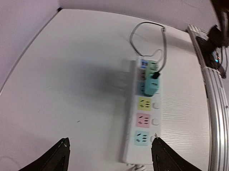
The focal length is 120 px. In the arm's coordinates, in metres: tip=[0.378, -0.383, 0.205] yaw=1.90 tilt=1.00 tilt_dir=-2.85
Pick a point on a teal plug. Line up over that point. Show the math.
Teal plug: at (152, 86)
Spot straight below the gripper: (106, 149)
Error right in the image ~ 0.099 m
Error up in the image ~ 0.128 m
Image right, in the arm's axes = (cos(yaw), sin(yaw)) = (cos(1.90), sin(1.90)) = (-0.323, 0.946)
Image up, in the arm's axes = (-sin(yaw), cos(yaw)) = (-0.946, -0.323)
Move = error right * image right + error up * image up = 0.099 * (-0.323, 0.946) + 0.128 * (-0.946, -0.323) = (-0.153, 0.052) m
Target = tip + move = (0.378, -0.383) + (-0.153, 0.052) = (0.225, -0.331) m
Distance to move = sqrt((-0.153)**2 + 0.052**2) = 0.162 m
Lined up to begin with (within 0.02 m)? 0.162 >= 0.02, so no
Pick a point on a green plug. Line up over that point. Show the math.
Green plug: at (154, 66)
Spot straight below the gripper: (106, 149)
Error right in the image ~ 0.112 m
Error up in the image ~ 0.182 m
Image right, in the arm's axes = (cos(yaw), sin(yaw)) = (cos(1.90), sin(1.90)) = (-0.323, 0.946)
Image up, in the arm's axes = (-sin(yaw), cos(yaw)) = (-0.946, -0.323)
Move = error right * image right + error up * image up = 0.112 * (-0.323, 0.946) + 0.182 * (-0.946, -0.323) = (-0.208, 0.047) m
Target = tip + move = (0.378, -0.383) + (-0.208, 0.047) = (0.170, -0.336) m
Distance to move = sqrt((-0.208)**2 + 0.047**2) = 0.213 m
Lined up to begin with (within 0.02 m)? 0.213 >= 0.02, so no
